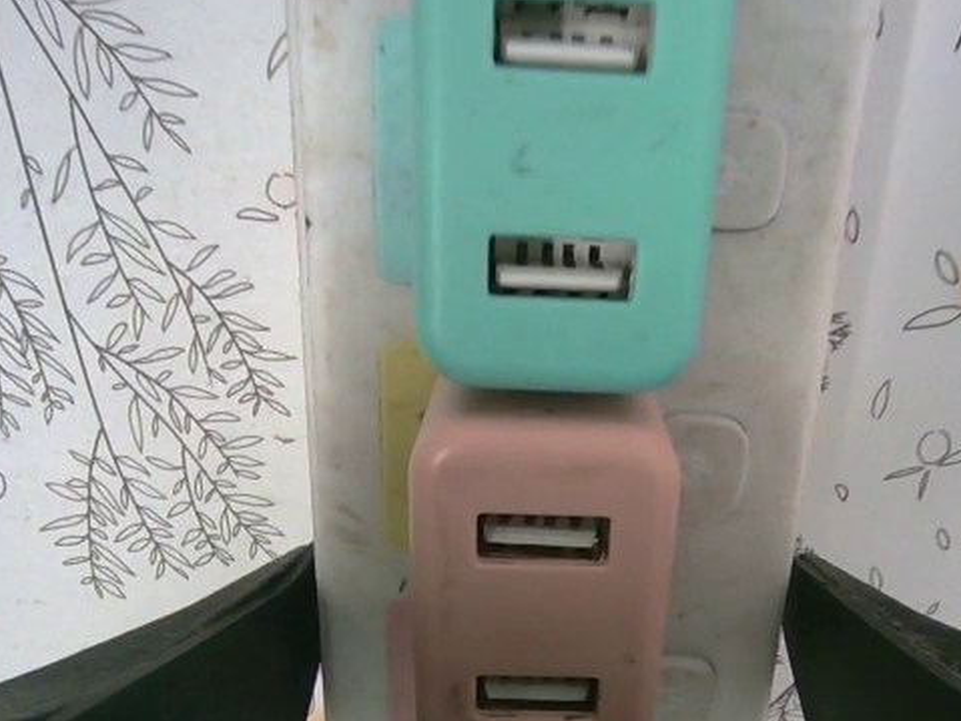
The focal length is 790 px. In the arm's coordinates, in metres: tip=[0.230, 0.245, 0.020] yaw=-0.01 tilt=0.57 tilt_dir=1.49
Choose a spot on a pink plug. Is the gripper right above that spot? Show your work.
Pink plug: pixel (544, 601)
Where the gripper would land: (554, 568)
Offset right in the image ≈ -0.003 m
Offset up in the image ≈ 0.028 m (measured parallel to the ground, though from here the point appears below the landing spot)
Image right, in the arm's axes = (cos(yaw), sin(yaw)) = (cos(-0.01), sin(-0.01)) = (1.000, -0.010)
Image up, in the arm's axes = (-sin(yaw), cos(yaw)) = (0.010, 1.000)
Move = offset right · image right + offset up · image up = -0.003 · (1.000, -0.010) + 0.028 · (0.010, 1.000) = (-0.003, 0.028) m
New position = tip + move = (0.230, 0.245) + (-0.003, 0.028) = (0.227, 0.273) m
Length of the move = √((-0.003)² + 0.028²) = 0.028 m
Lined up (within 0.02 m)? 0.028 ≥ 0.02, so no
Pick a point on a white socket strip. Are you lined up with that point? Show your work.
White socket strip: pixel (811, 350)
Where the gripper would land: (554, 568)
Offset right in the image ≈ 0.037 m
Offset up in the image ≈ 0.045 m
Image right, in the arm's axes = (cos(yaw), sin(yaw)) = (cos(-0.01), sin(-0.01)) = (1.000, -0.010)
Image up, in the arm's axes = (-sin(yaw), cos(yaw)) = (0.010, 1.000)
Move = offset right · image right + offset up · image up = 0.037 · (1.000, -0.010) + 0.045 · (0.010, 1.000) = (0.037, 0.045) m
New position = tip + move = (0.230, 0.245) + (0.037, 0.045) = (0.267, 0.290) m
Length of the move = √(0.037² + 0.045²) = 0.058 m
Lined up (within 0.02 m)? 0.058 ≥ 0.02, so no
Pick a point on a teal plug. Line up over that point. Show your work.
Teal plug: pixel (556, 169)
Where the gripper would land: (554, 568)
Offset right in the image ≈ -0.002 m
Offset up in the image ≈ 0.067 m
Image right, in the arm's axes = (cos(yaw), sin(yaw)) = (cos(-0.01), sin(-0.01)) = (1.000, -0.010)
Image up, in the arm's axes = (-sin(yaw), cos(yaw)) = (0.010, 1.000)
Move = offset right · image right + offset up · image up = -0.002 · (1.000, -0.010) + 0.067 · (0.010, 1.000) = (-0.001, 0.067) m
New position = tip + move = (0.230, 0.245) + (-0.001, 0.067) = (0.229, 0.312) m
Length of the move = √((-0.001)² + 0.067²) = 0.067 m
Lined up before moving (within 0.02 m)? 0.067 ≥ 0.02, so no
